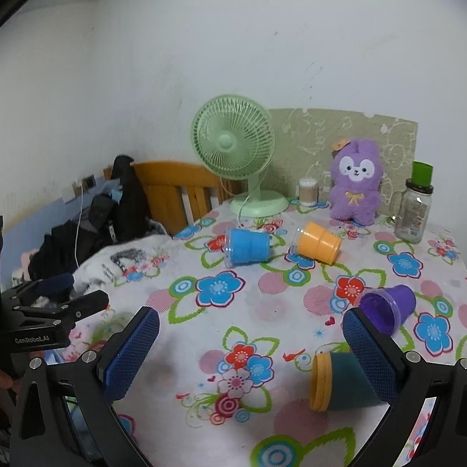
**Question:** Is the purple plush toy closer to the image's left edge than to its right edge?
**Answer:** no

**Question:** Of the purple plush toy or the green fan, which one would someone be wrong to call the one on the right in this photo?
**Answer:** the green fan

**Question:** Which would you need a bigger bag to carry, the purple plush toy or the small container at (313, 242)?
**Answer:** the purple plush toy

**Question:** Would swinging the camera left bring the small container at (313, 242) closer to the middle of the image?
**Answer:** no

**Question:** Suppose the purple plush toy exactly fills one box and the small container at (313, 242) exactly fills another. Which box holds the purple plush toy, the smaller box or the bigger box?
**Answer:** the bigger box

